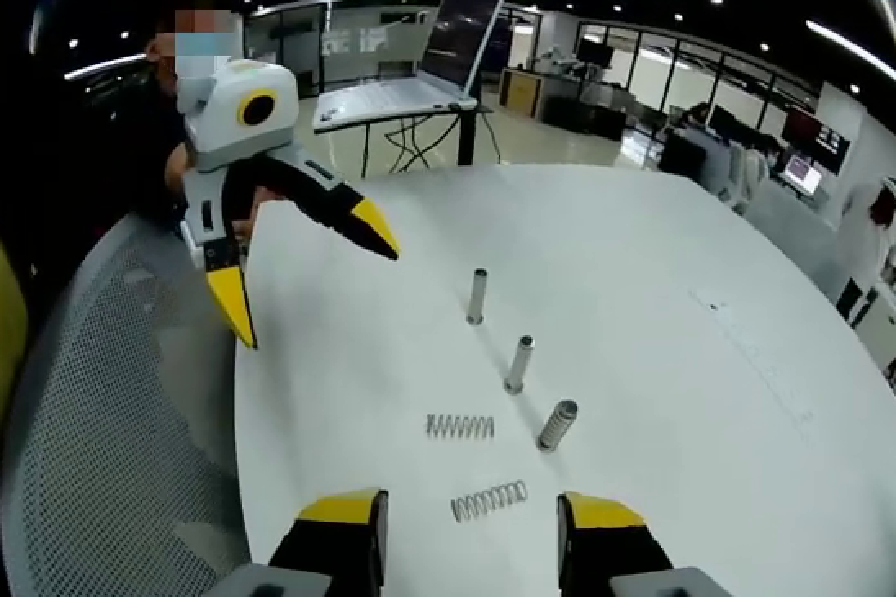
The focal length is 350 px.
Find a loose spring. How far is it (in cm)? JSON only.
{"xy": [461, 427], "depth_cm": 26.7}
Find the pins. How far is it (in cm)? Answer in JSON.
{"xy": [520, 365], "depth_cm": 26.8}
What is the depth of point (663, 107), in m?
3.965
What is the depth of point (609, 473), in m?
0.247
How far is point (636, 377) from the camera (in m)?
0.315
